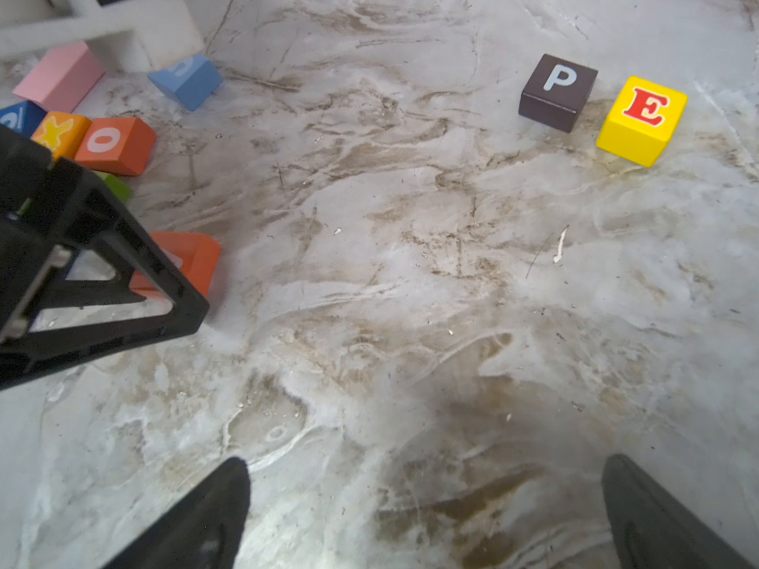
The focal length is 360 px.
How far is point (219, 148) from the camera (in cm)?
21.7
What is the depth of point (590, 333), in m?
0.16
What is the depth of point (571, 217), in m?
0.18
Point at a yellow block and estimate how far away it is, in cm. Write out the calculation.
Pixel: (645, 115)
Endpoints: (612, 107), (672, 134)
Apparent span = sqrt((672 - 612)**2 + (134 - 107)**2) = 66 px
Actual span ~ 2.9 cm
Distance from the camera = focal length * actual span / apparent span = 360 * 2.9 / 66 = 15.8 cm
